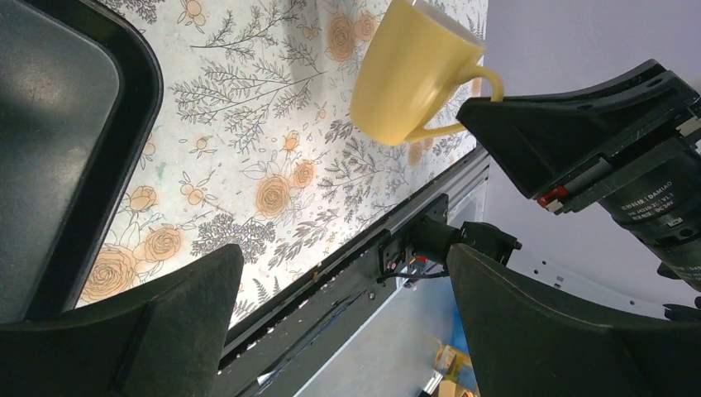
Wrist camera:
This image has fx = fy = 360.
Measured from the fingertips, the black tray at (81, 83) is 7.4 in away.
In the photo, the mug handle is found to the right of the gripper.
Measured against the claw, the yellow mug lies right.
